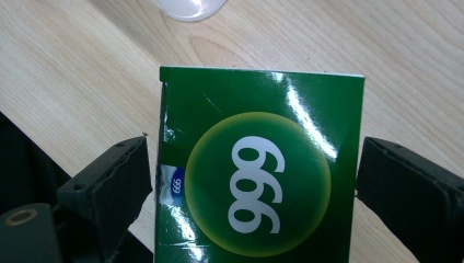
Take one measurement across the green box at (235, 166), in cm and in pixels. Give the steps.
Real size ≈ 7.0 cm
Opposite edges: (159, 164), (355, 170)
Size in the image = √((355 - 159)² + (170 - 164)²) = 196 px
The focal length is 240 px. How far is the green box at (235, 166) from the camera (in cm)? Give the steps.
Depth = focal length · real size / size in the image = 240 · 7.0 / 196 = 8.6 cm
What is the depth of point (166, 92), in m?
0.09
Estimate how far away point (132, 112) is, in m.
0.17
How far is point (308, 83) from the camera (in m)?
0.09
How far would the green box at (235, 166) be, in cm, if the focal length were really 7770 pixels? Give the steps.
Depth = focal length · real size / size in the image = 7770 · 7.0 / 196 = 277.5 cm
